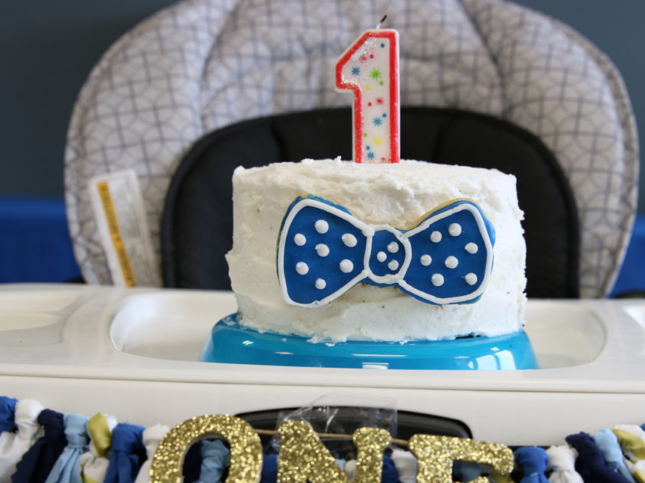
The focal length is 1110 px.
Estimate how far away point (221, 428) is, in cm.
47.3
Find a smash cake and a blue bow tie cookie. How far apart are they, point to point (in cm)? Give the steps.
Smash cake: at (375, 251), depth ≈ 51.7 cm
Blue bow tie cookie: at (384, 254), depth ≈ 51.7 cm
Gap in the image plane ≈ 0.4 cm
Depth gap = 51.7 - 51.7 = 0.0 cm
Straight-line distance = sqrt(gap in the image plane^2 + depth gap^2) = sqrt(0.4^2 + 0.0^2) = 0.4 cm
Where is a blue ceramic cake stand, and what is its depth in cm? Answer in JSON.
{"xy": [366, 351], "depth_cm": 52.6}
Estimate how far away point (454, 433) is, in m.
0.487
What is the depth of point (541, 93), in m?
0.802
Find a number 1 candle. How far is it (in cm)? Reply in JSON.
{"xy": [373, 94], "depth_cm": 57.9}
